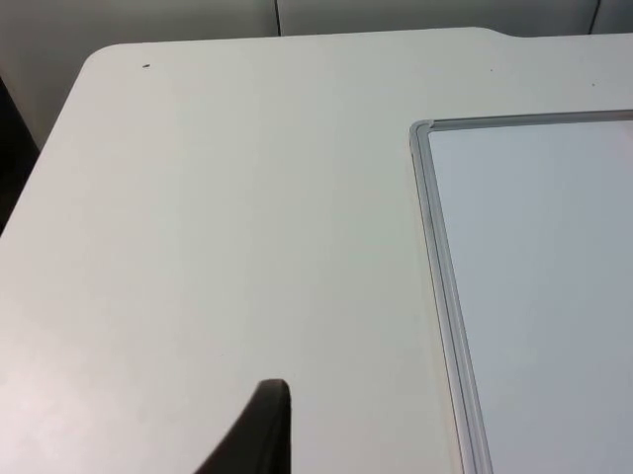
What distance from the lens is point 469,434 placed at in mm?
399

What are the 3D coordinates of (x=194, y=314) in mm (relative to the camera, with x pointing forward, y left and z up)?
(476, 99, -52)

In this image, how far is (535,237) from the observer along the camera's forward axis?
1.665 ft

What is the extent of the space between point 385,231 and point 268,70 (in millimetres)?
288

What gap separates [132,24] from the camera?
0.804 meters

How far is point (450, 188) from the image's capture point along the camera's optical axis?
55.3 centimetres

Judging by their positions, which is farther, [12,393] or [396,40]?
[396,40]

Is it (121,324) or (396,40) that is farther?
(396,40)

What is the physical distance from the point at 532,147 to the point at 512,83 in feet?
0.375

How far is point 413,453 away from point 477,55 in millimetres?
485

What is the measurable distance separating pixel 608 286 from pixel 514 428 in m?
0.146

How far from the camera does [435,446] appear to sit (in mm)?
396

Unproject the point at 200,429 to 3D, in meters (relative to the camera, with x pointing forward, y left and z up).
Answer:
(0.412, 0.081, -0.122)

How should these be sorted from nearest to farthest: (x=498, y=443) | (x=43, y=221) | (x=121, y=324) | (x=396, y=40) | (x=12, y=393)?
(x=498, y=443) → (x=12, y=393) → (x=121, y=324) → (x=43, y=221) → (x=396, y=40)

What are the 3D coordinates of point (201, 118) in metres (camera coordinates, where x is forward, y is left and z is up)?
(0.649, 0.127, 0.138)

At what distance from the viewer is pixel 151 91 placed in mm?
689

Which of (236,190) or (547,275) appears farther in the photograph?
(236,190)

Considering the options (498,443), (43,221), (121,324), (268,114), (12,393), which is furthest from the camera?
(268,114)

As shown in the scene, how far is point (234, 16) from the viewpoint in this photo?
2.609ft

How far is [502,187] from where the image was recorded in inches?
21.62

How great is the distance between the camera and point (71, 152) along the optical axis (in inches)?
24.48

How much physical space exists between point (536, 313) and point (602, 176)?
0.173 metres

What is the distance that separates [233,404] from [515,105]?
0.425m
